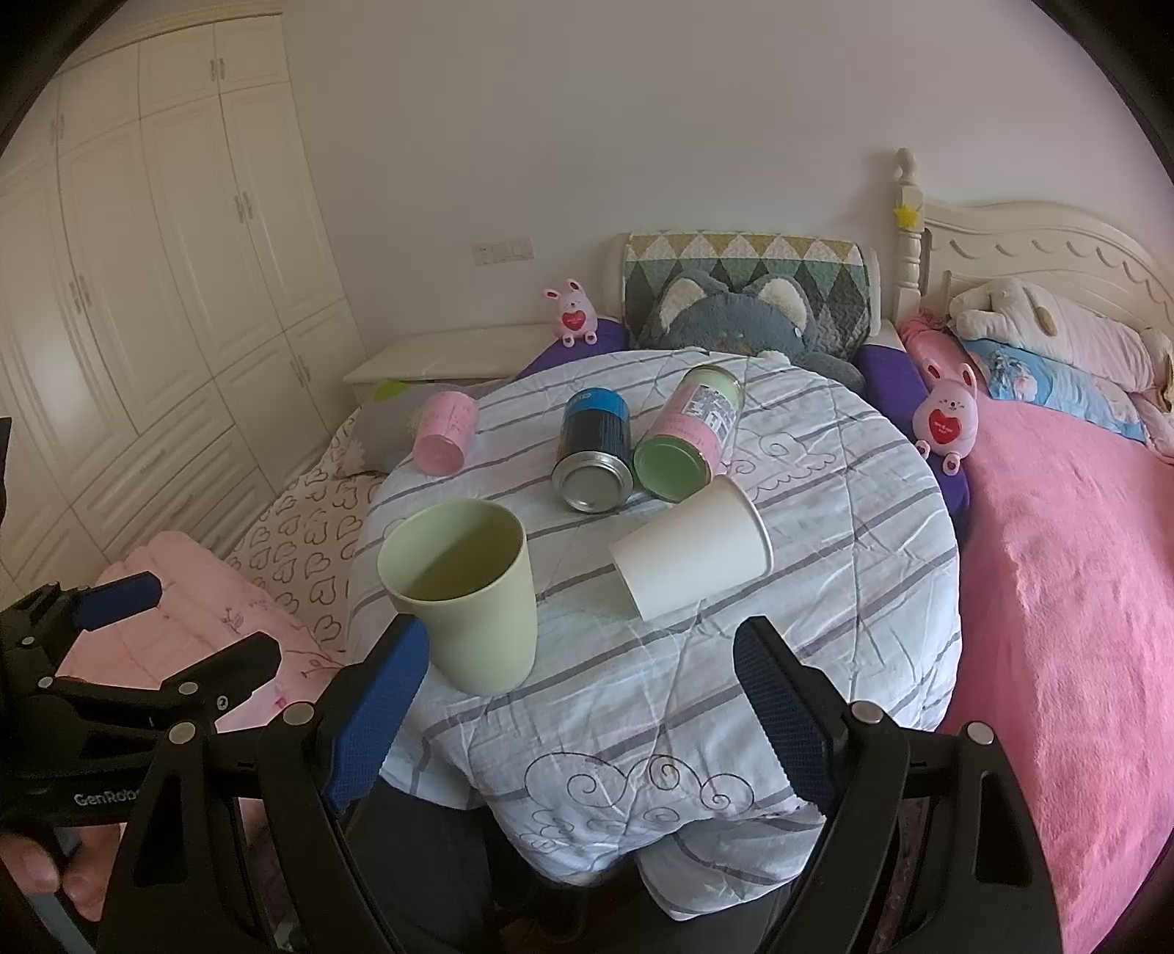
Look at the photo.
Input: How far from the camera would you say the quilt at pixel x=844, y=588 is? A rough figure will do.
Output: 27 centimetres
Input: Which one is more in the foreground, the small pink cup or the dark can?
Output: the dark can
Input: check: width of the pink-and-green canister < 10 centimetres? (Y/N)
Output: Y
